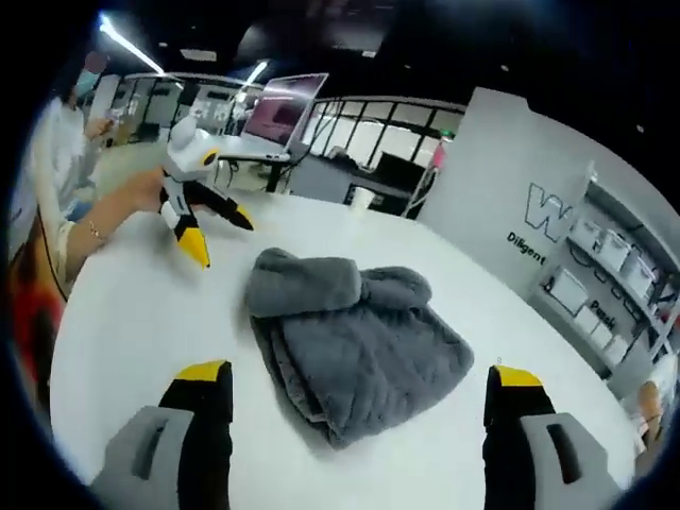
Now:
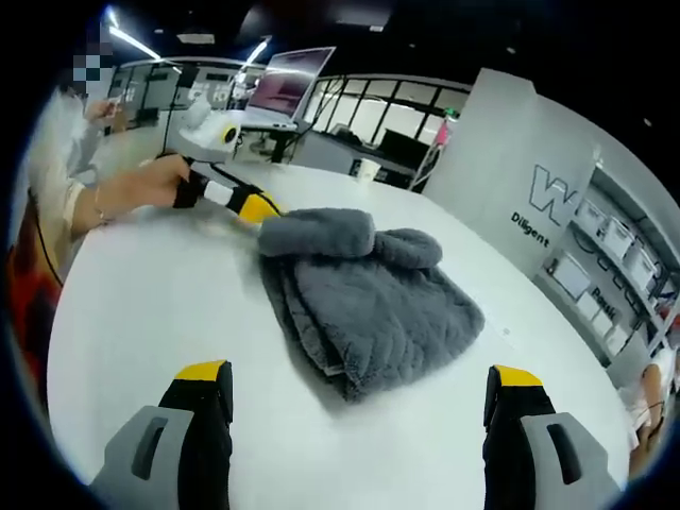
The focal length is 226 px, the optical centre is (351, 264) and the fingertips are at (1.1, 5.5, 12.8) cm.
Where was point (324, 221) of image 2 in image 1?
[309, 278]
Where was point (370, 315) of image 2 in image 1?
[352, 367]
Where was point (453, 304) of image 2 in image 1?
[441, 342]
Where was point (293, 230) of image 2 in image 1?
[278, 289]
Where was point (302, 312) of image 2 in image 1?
[288, 363]
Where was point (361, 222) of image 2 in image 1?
[346, 275]
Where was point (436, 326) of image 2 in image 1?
[422, 368]
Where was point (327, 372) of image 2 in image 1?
[311, 419]
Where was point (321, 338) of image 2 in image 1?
[305, 389]
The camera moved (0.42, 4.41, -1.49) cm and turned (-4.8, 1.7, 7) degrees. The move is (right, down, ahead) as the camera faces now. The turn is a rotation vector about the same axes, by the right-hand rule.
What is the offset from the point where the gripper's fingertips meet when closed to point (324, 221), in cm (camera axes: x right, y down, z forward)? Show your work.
Same point in image 1: (309, 278)
Lens distortion: small
Without the rotation = (309, 278) rotated by (4.8, -1.7, -7) degrees = (303, 265)
Parallax in y = 265 - 221 = 44 px
Pixels from centre = 265 - 264 = 1 px
Depth = (focal length * move down - pixels from centre * move ahead) / parallax = (226 * 4.41 - 1 * (-1.49)) / 44 = (996.66 - (-1.49)) / 44 = 998.15 / 44 = 22.7 cm
Right of the camera = (x - centre x) * depth / focal length = (324 - 351) * 22.7 / 226 = -2.7 cm
Down from the camera = (y - centre y) * depth / focal length = (221 - 264) * 22.7 / 226 = -4.3 cm
Offset = (right, down, depth) - fingertips = (-2.7, -4.3, 22.7) - (1.1, 5.5, 12.8) = (-3.8, -9.8, 9.9) cm
Would closing now pinch that exact spot? no
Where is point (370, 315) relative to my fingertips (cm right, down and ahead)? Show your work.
Same point in image 1: (352, 367)
Lens distortion: too large to triangulate
Depth ≈ 18.1 cm
Right of the camera = (x - centre x) * depth / focal length = (370 - 351) * 18.1 / 226 = 1.5 cm
Down from the camera = (y - centre y) * depth / focal length = (315 - 264) * 18.1 / 226 = 4.1 cm
Offset = (right, down, depth) - fingertips = (1.5, 4.1, 18.1) - (1.1, 5.5, 12.8) = (0.4, -1.4, 5.3) cm
Would closing now pinch that exact spot? no
